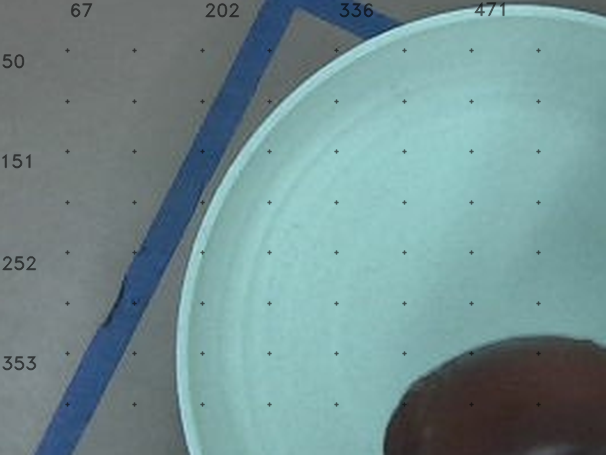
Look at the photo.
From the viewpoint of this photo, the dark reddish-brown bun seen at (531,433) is 14.0 cm away.
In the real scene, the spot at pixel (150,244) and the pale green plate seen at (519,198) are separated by 11.5 cm, point to point.
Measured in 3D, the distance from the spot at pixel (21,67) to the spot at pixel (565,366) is 23.3 cm.
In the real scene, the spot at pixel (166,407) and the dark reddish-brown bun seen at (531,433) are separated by 20.7 cm, point to point.
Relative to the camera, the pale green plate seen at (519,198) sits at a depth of 32.8 cm.
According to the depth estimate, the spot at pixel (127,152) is 33.3 cm from the camera.
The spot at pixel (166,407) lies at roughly 33.3 cm from the camera.
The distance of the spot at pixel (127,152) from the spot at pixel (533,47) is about 12.8 cm.
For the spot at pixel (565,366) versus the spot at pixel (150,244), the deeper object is the spot at pixel (150,244).
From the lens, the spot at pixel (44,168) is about 33.4 cm away.
